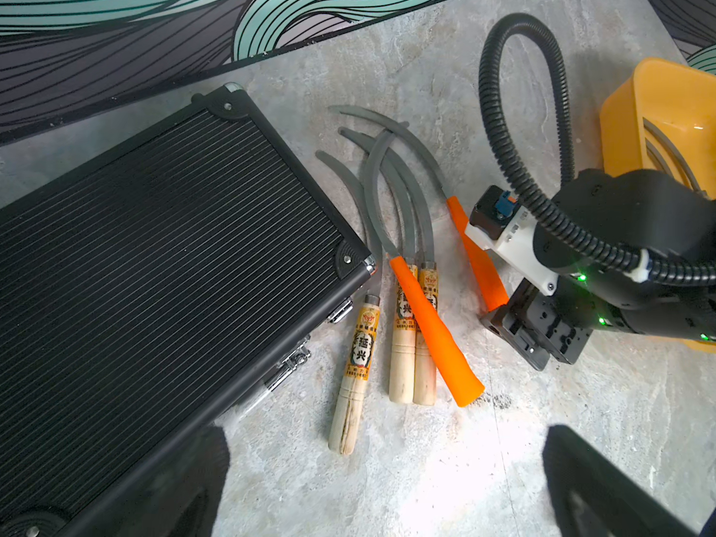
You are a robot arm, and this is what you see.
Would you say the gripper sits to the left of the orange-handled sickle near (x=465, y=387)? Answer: yes
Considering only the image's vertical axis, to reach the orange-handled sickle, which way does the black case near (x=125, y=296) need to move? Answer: down
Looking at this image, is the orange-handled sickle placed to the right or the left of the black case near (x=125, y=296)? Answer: right
